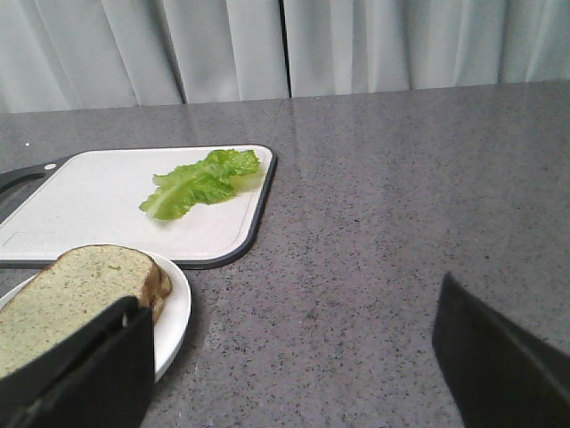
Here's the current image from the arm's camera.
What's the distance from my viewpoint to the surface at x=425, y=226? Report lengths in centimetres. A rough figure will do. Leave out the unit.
43
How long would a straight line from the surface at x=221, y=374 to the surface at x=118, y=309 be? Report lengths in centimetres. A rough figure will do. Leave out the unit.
24
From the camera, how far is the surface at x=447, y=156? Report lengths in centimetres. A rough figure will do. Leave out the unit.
54
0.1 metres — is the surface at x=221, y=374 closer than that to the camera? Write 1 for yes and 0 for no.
0
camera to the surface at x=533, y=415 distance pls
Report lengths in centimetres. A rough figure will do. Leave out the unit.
7
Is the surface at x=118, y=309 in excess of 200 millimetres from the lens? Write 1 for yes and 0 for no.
0
